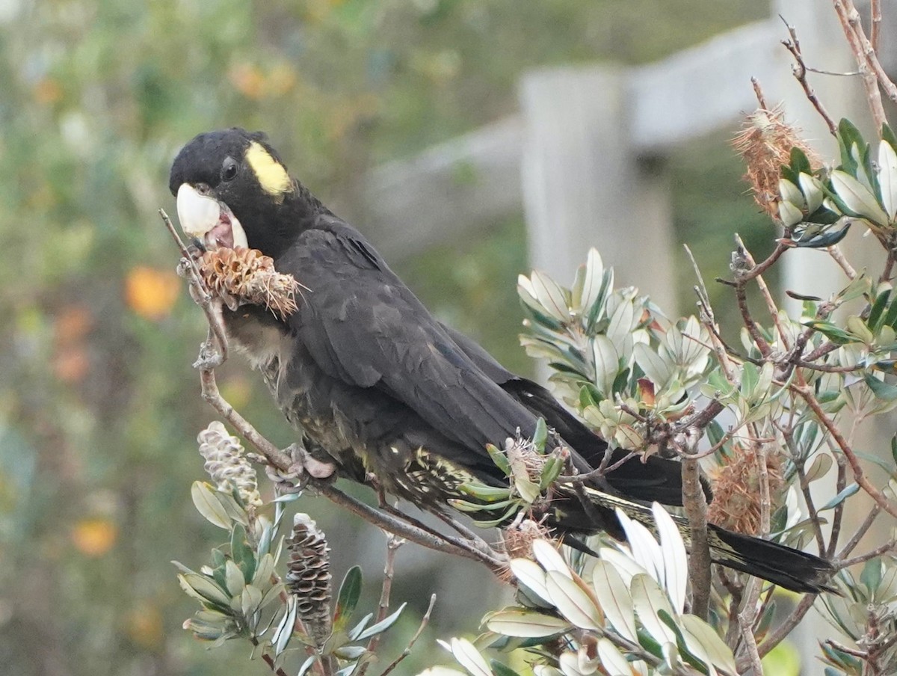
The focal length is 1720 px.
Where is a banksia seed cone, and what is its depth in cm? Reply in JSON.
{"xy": [310, 576], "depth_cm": 128.3}
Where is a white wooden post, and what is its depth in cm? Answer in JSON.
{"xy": [592, 182], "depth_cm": 194.0}
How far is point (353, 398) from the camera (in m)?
1.57
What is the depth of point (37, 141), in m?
2.29
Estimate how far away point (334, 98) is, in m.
2.65
